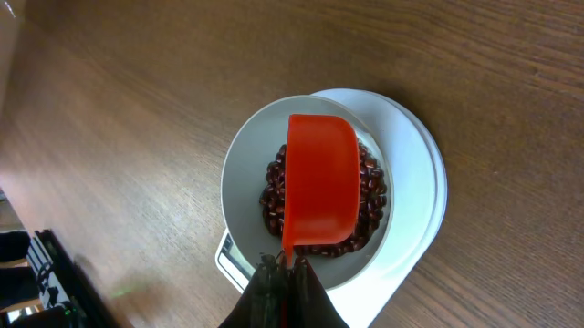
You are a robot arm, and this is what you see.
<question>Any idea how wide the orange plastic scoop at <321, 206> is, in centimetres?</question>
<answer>Probably around 3.1 cm.</answer>
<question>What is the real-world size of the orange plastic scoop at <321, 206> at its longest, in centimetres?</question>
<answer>That's around 5.8 cm.</answer>
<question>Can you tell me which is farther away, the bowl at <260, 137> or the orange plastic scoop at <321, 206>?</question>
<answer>The bowl is farther.</answer>
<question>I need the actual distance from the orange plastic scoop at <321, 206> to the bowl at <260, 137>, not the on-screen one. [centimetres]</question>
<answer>It's about 10.6 cm.</answer>
